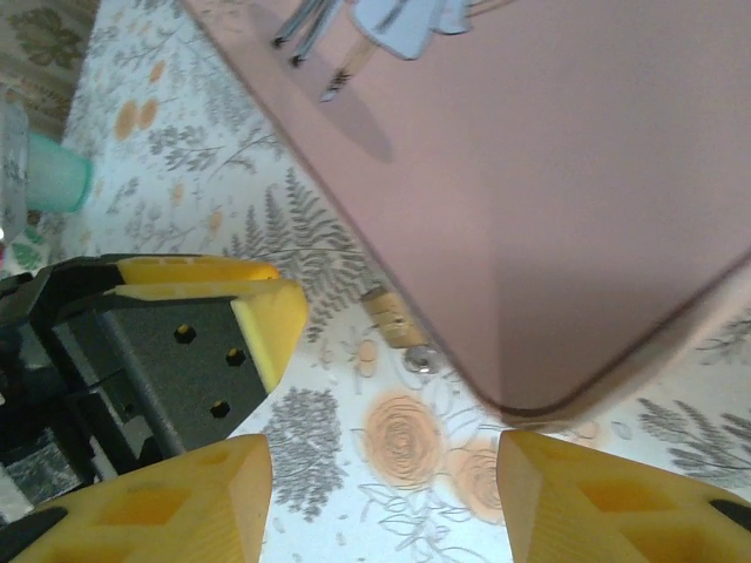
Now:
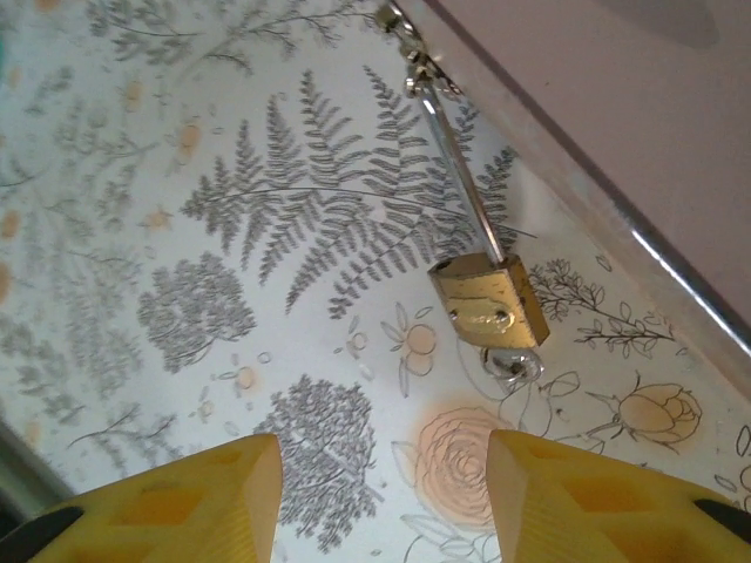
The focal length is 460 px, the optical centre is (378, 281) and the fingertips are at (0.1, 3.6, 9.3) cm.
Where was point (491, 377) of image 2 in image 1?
[410, 372]
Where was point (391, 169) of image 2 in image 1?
[344, 231]
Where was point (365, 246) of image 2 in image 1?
[330, 288]
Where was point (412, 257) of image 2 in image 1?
[359, 292]
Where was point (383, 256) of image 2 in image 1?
[341, 293]
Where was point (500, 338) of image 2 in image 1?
[406, 339]
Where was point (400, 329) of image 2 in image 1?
[354, 344]
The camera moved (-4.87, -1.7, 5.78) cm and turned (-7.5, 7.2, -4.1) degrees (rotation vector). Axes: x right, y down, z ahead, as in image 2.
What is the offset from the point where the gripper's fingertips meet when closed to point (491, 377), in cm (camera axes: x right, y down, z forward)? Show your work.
Match in image 1: (410, 372)
Lens distortion: small
Without the rotation = (410, 372) rotated by (7.5, -7.2, 4.1) degrees = (348, 311)
Disparity in x = 348 - 491 = -143 px
Pixels from centre = 348 - 378 = -30 px
Depth = (focal length * move right - pixels from centre * move ahead) / disparity = (460 * (-4.87) - (-30) * 5.78) / (-143) = (-2240.2 - (-173.4)) / (-143) = -2066.8 / (-143) = 14.5 cm
Right of the camera = (x - centre x) * depth / focal length = (491 - 378) * 14.5 / 460 = 3.6 cm
Down from the camera = (y - centre y) * depth / focal length = (377 - 281) * 14.5 / 460 = 3.0 cm
Offset = (right, down, depth) - fingertips = (3.6, 3.0, 14.5) - (0.1, 3.6, 9.3) = (3.5, -0.6, 5.2) cm
Is that point where the fingertips would close? no
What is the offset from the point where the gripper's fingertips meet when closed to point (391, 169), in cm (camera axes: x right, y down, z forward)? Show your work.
Match in image 1: (344, 231)
Lens distortion: small
Without the rotation = (344, 231) rotated by (7.5, -7.2, 4.1) degrees = (290, 163)
Disparity in x = 290 - 391 = -101 px
Pixels from centre = 290 - 378 = -88 px
Depth = (focal length * move right - pixels from centre * move ahead) / disparity = (460 * (-4.87) - (-88) * 5.78) / (-101) = (-2240.2 - (-508.64)) / (-101) = -1731.56 / (-101) = 17.1 cm
Right of the camera = (x - centre x) * depth / focal length = (391 - 378) * 17.1 / 460 = 0.5 cm
Down from the camera = (y - centre y) * depth / focal length = (169 - 281) * 17.1 / 460 = -4.2 cm
Offset = (right, down, depth) - fingertips = (0.5, -4.2, 17.1) - (0.1, 3.6, 9.3) = (0.4, -7.8, 7.8) cm
Is that point where the fingertips would close? no
